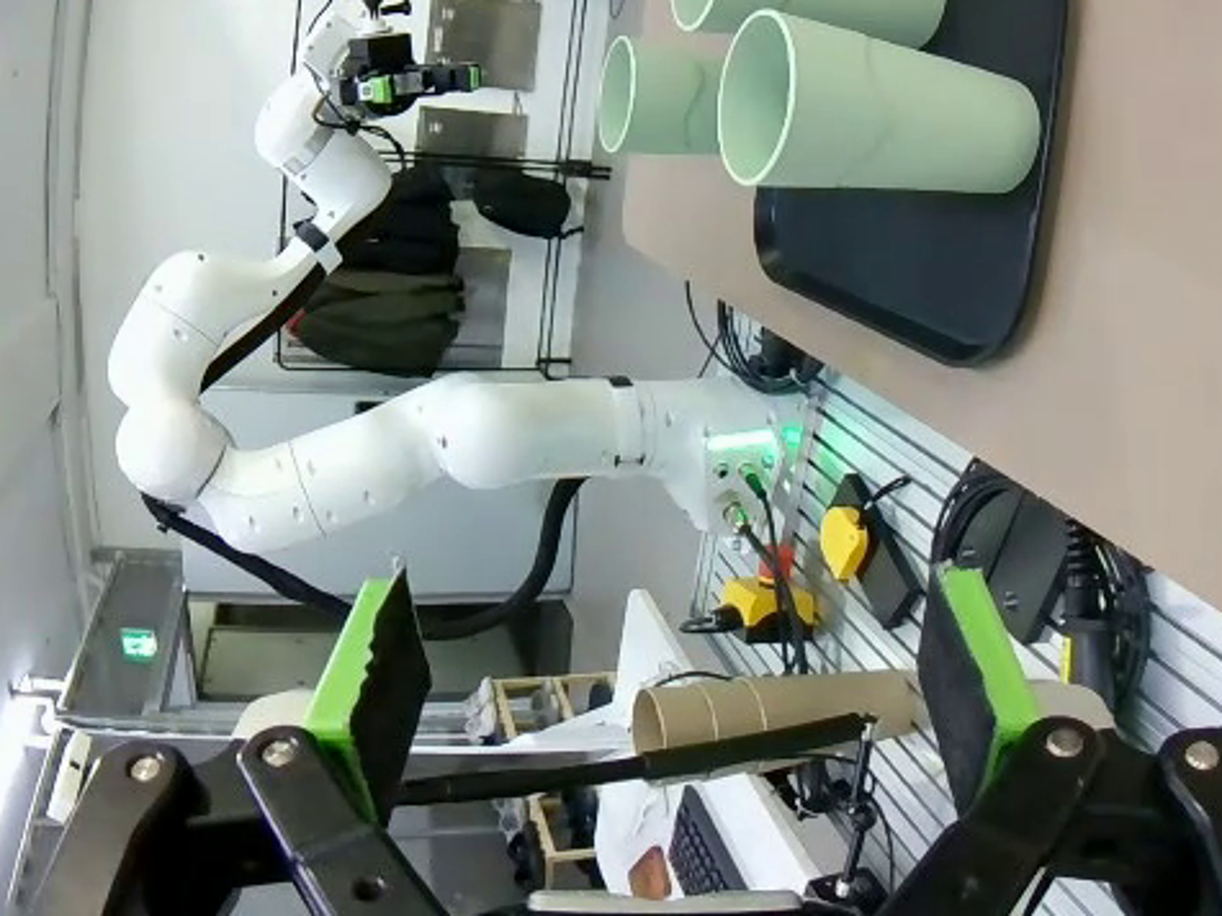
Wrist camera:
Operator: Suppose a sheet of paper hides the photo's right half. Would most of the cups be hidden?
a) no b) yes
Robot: b
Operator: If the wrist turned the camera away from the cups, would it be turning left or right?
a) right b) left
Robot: b
